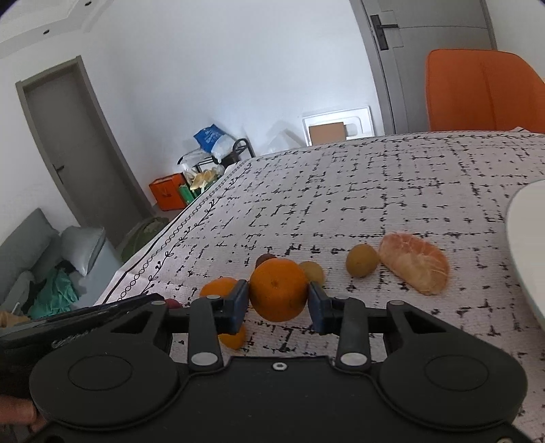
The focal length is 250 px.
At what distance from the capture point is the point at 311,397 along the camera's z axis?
0.04 m

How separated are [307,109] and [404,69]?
71.3 cm

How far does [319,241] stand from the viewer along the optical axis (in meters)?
0.24

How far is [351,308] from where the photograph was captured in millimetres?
87

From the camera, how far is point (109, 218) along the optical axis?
7.166 ft

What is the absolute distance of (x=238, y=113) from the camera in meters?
1.78

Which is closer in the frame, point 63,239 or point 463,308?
point 463,308

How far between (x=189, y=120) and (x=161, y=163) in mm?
624

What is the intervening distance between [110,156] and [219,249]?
2.63 m

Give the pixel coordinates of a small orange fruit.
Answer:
[233, 337]

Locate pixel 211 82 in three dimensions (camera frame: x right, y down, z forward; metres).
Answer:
(-0.523, -1.089, 1.673)

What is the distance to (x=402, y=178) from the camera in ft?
0.95

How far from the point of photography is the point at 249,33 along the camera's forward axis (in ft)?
4.42

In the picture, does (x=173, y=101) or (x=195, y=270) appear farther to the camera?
(x=173, y=101)

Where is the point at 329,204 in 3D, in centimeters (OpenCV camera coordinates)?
(5.7, -2.4, 29.2)

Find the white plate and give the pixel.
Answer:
[525, 238]

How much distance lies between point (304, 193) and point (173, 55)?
6.590ft

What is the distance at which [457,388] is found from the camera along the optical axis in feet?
0.12

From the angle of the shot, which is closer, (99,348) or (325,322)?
(99,348)
